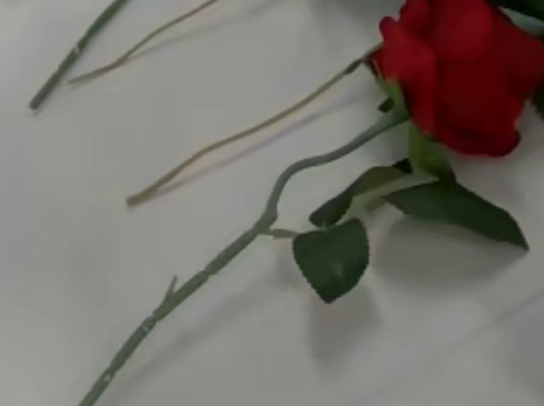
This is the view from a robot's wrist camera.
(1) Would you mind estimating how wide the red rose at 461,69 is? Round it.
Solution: Somewhere near 7 centimetres.
